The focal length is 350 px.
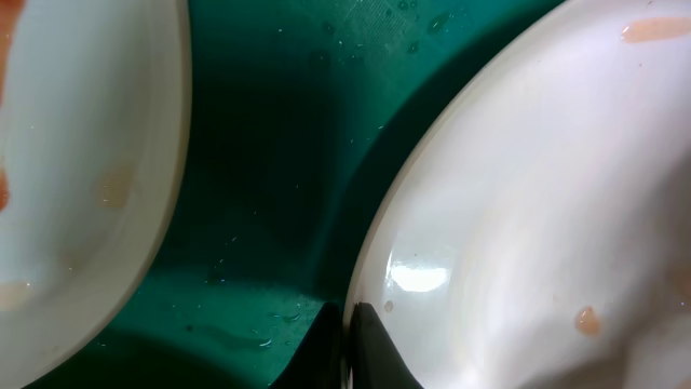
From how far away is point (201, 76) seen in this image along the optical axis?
0.080 m

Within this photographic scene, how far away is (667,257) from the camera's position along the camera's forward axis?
0.117 m

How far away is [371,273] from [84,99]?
0.080 meters

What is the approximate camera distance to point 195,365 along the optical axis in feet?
0.349

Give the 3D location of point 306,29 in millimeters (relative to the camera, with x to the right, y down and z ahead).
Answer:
(-9, -38, 80)

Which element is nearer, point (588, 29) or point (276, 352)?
point (588, 29)

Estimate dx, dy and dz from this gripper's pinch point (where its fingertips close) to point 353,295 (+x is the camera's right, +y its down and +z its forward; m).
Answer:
(0.003, -0.006, 0.004)

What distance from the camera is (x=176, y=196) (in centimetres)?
8.8

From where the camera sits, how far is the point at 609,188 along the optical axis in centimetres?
10.3

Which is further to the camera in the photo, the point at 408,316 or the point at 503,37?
the point at 408,316

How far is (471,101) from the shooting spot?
87mm

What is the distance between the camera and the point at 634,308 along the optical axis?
0.124m

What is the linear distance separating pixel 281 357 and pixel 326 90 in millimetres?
82

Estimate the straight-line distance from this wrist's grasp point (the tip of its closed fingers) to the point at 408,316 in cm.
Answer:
2.2

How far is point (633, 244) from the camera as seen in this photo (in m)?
0.113

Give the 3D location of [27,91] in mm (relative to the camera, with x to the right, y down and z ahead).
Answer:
(-66, -22, 72)

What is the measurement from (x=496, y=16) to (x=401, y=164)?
0.042m

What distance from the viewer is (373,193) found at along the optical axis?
3.71 inches

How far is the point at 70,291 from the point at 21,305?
13 mm

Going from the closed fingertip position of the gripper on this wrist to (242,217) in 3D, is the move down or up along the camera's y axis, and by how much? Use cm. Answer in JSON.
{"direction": "up", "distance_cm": 2.8}

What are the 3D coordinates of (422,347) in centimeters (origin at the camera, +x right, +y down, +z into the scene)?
(2.4, 4.8, 11.0)

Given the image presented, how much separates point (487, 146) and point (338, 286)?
2.25 inches

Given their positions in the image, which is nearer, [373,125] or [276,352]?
[373,125]

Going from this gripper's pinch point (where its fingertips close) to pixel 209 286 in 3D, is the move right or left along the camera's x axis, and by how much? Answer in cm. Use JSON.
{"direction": "left", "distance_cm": 3.7}
